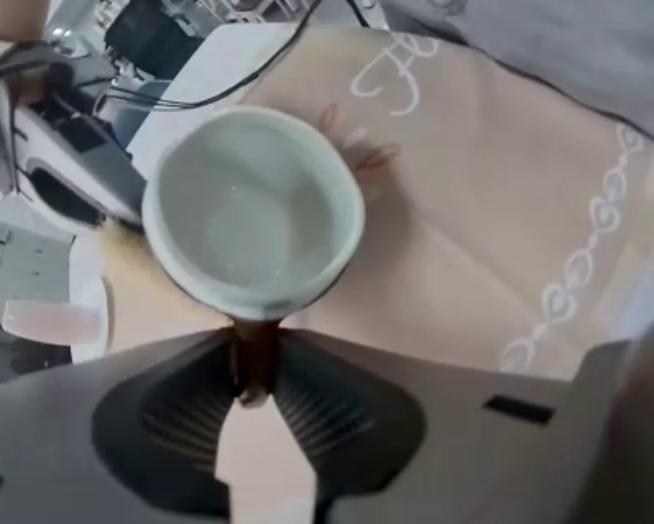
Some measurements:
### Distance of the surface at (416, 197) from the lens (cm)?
14.2 centimeters

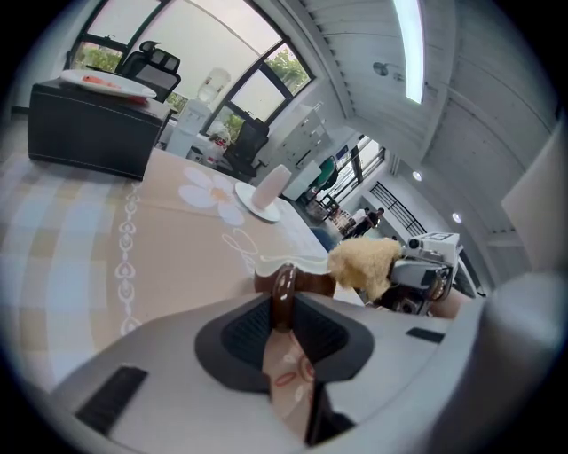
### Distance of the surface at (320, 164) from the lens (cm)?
289.3 centimeters

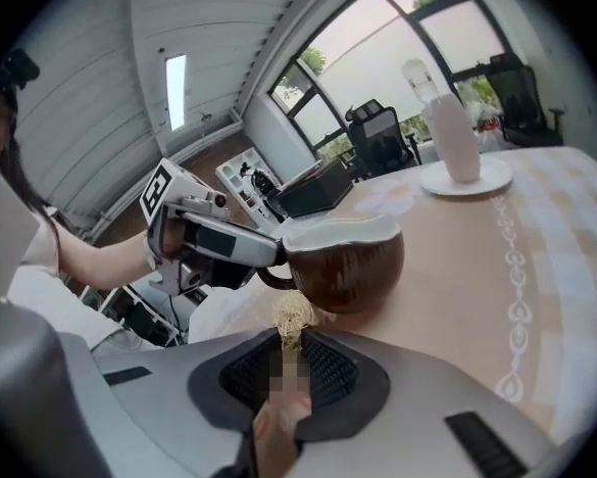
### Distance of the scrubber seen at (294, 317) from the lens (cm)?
9.6 centimeters

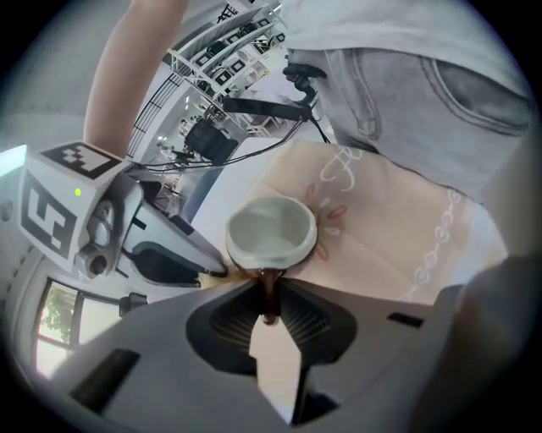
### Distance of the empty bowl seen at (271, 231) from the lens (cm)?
13.7 centimeters

